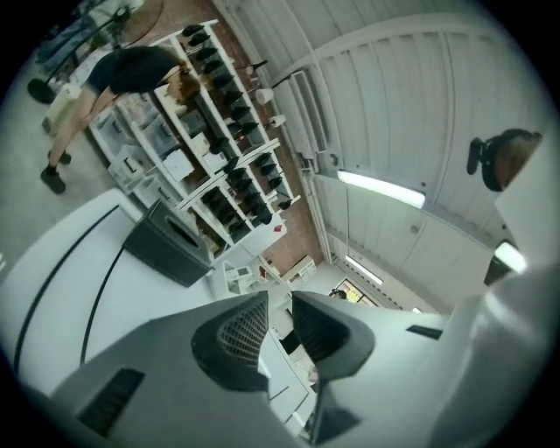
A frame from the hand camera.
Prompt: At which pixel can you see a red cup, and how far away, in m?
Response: No red cup in view, so I can't say.

Prompt: Point to any box.
Response: (171,241)

